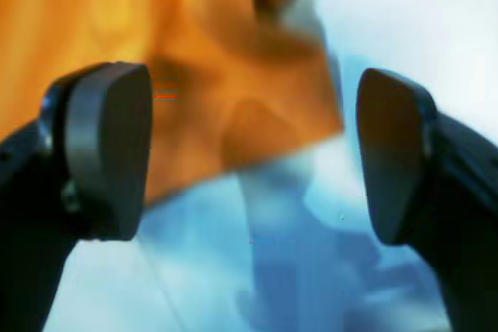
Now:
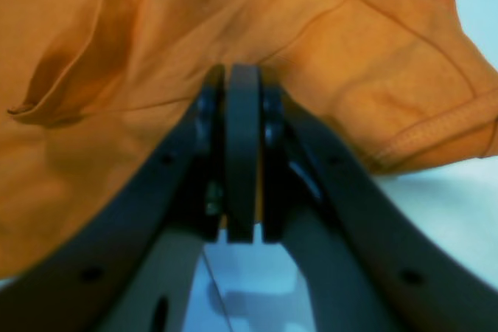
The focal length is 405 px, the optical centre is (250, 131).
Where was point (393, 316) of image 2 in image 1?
on the gripper
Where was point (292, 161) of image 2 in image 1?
on the gripper
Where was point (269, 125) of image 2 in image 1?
on the gripper
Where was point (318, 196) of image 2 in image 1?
on the gripper
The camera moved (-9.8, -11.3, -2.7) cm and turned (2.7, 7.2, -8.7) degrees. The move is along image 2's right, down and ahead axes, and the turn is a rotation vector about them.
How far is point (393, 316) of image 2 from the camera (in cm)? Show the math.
In image 1: it moves with the camera, so can't triangulate
Estimated depth ≈ 5.2 cm
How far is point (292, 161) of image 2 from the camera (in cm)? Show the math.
In image 1: it moves with the camera, so can't triangulate
Estimated depth ≈ 8.9 cm
